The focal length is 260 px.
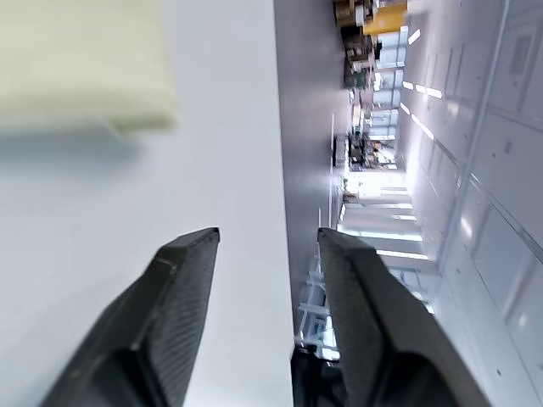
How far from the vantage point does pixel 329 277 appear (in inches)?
3.32

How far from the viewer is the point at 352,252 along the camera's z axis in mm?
72

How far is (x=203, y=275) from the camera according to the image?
0.086 meters

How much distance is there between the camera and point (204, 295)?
0.090 metres

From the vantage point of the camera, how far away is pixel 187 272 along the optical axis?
7.0 cm

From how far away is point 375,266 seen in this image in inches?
2.64

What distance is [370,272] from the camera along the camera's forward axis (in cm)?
6.5

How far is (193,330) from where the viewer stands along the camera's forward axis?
0.075 meters

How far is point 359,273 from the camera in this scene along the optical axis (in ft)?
0.212
